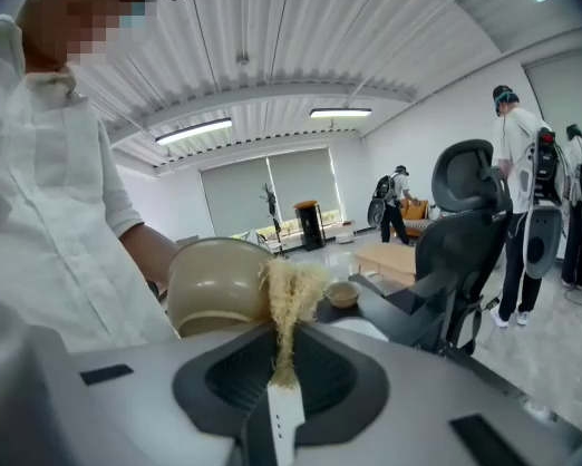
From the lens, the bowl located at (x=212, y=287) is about 0.09 m away.
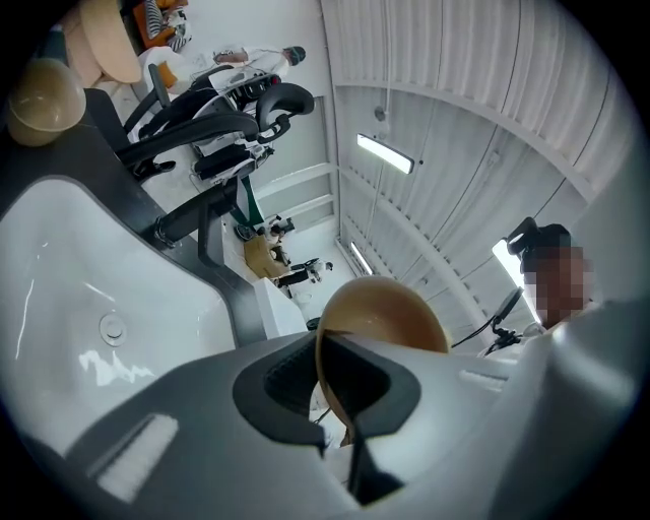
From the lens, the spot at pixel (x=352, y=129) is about 2.59 m away.
